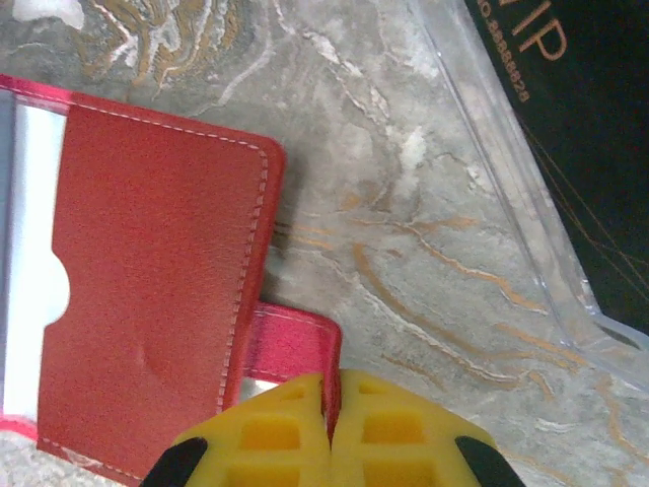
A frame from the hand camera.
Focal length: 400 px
Estimate the distance from the camera to point 634,259. Answer in mm. Answer in JSON.
=> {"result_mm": 72}
Estimate the distance from the camera to point 444,135. Answer in mm. Answer in JSON.
=> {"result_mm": 92}
Estimate the distance from the camera to point 516,406. Answer in mm. Answer in JSON.
=> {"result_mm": 98}
Estimate the distance from the camera to point 346,429. Answer in mm. Answer in JSON.
=> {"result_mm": 66}
Estimate the distance from the camera to point 138,64. Answer in mm. Answer in JSON.
=> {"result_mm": 103}
